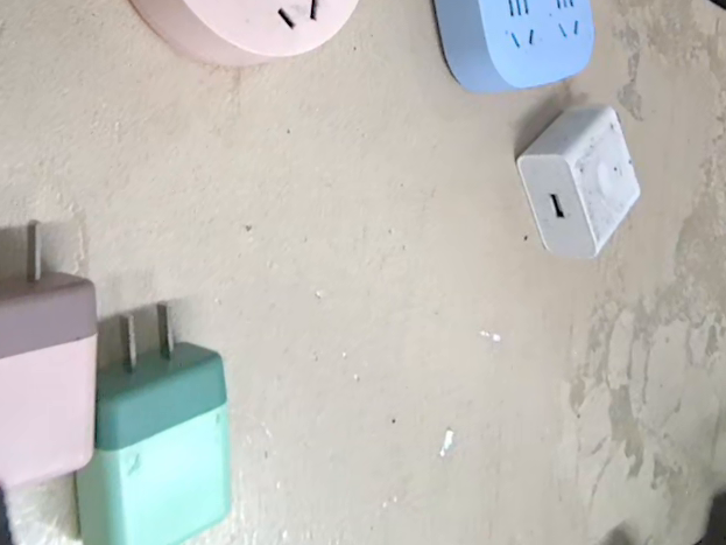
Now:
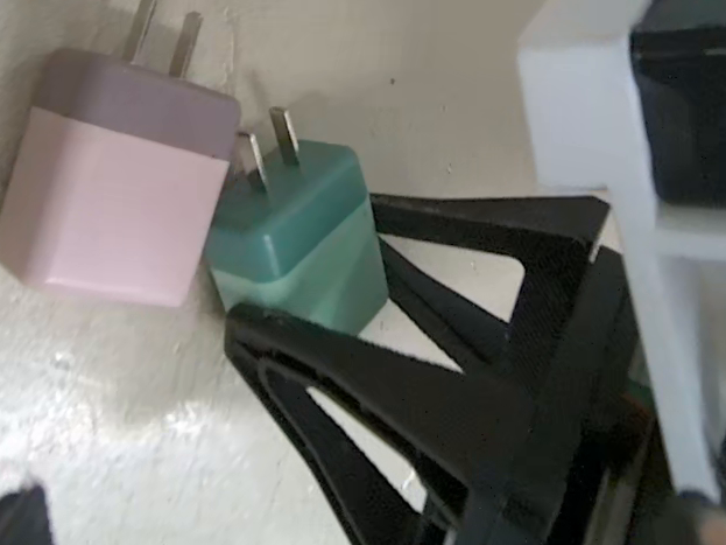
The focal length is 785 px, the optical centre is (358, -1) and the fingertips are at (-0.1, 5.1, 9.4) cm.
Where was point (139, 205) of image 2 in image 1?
[17, 405]
